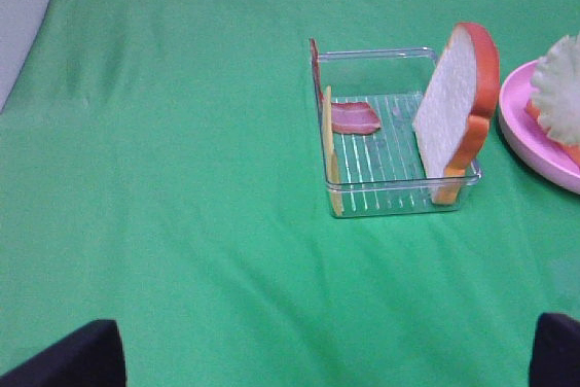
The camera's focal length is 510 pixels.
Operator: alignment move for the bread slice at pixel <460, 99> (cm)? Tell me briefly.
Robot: Roughly 11.3 centimetres right and 1.6 centimetres up.
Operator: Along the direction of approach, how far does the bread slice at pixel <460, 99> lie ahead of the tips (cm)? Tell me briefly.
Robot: 31.8 centimetres in the pointing direction.
